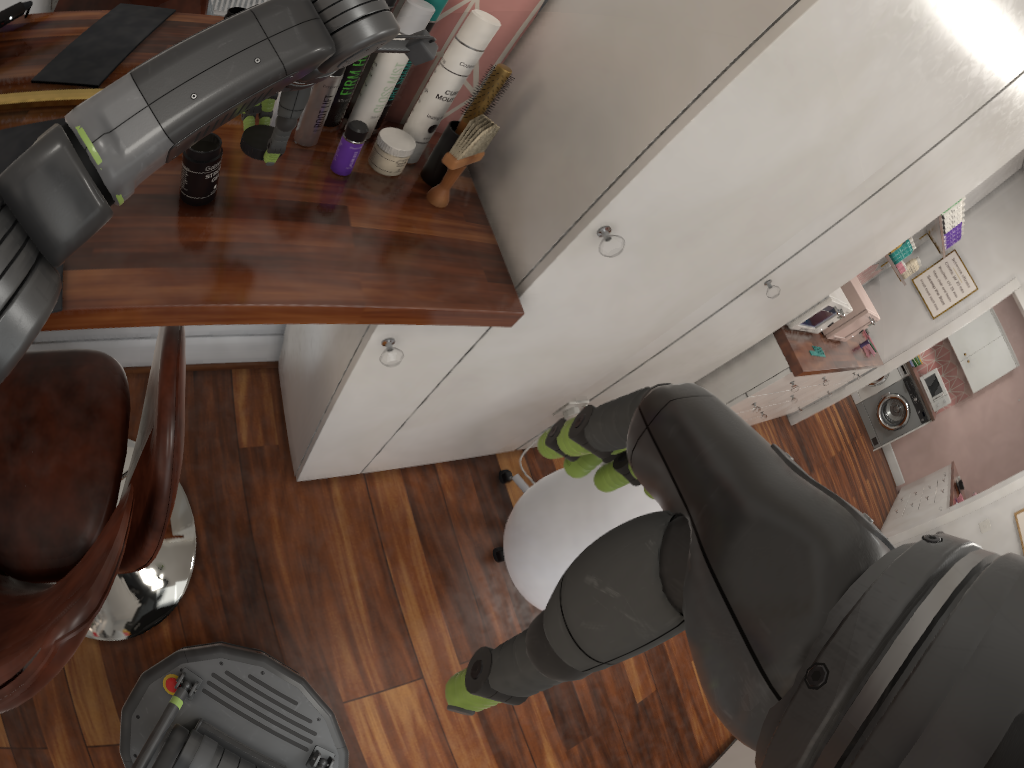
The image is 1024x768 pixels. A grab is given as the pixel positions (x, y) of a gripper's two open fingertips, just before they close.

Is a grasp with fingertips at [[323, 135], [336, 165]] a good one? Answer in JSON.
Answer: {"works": false, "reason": "misses"}

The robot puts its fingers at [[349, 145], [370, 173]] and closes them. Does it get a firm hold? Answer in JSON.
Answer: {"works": false, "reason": "finger_hits_object"}

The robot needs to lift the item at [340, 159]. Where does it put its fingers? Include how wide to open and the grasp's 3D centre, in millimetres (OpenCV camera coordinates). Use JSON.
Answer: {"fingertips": [[335, 136], [368, 148]], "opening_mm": 53, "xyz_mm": [-233, -351, 602]}

